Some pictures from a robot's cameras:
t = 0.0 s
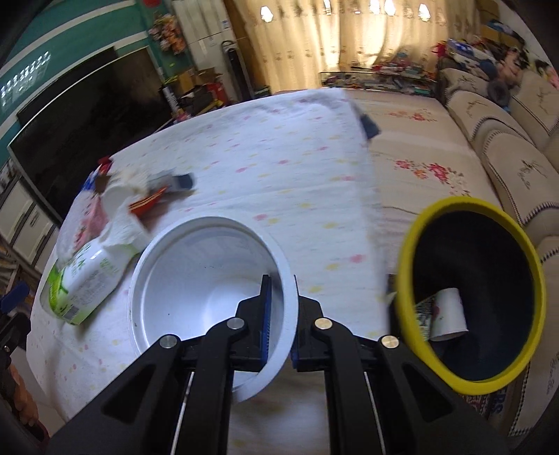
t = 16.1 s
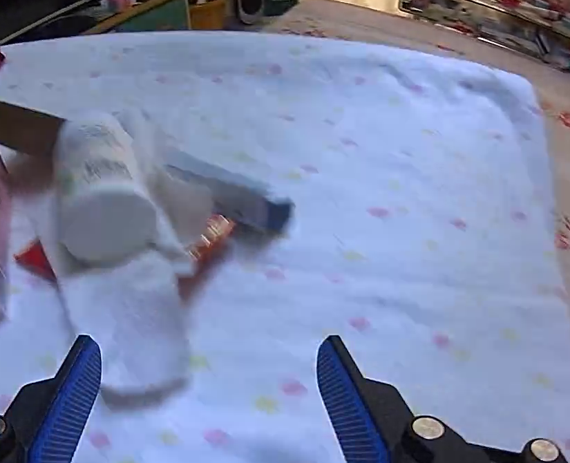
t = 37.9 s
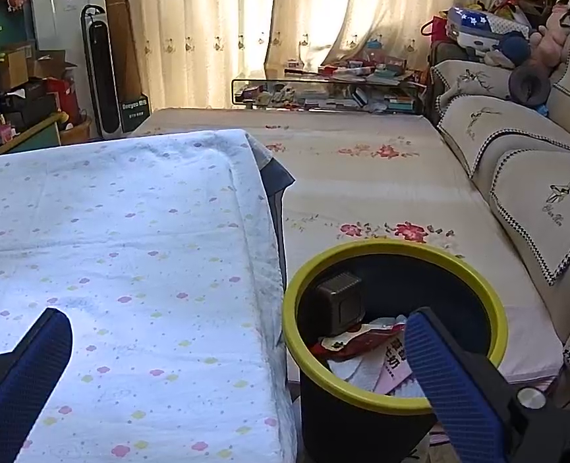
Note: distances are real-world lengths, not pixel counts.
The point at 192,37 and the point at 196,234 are 268 cm apart.
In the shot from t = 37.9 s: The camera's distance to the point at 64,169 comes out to 52 cm.
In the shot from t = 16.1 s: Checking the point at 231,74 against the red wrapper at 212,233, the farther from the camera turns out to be the point at 231,74.
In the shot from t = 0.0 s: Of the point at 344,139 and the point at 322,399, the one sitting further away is the point at 344,139.
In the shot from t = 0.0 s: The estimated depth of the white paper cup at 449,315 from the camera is 25 cm.
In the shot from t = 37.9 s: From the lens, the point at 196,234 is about 41 cm away.
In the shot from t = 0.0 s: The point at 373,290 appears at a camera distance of 13 cm.
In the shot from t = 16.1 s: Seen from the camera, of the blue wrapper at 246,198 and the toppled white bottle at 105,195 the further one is the blue wrapper.
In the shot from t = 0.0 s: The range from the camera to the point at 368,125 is 37 cm.
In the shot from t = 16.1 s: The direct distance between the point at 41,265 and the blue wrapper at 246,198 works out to 12 cm.
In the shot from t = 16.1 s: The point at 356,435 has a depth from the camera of 9 cm.
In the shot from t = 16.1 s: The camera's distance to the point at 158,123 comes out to 30 cm.
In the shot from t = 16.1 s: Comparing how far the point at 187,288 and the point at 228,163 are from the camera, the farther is the point at 228,163.
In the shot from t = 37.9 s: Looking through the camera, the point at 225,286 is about 35 cm away.
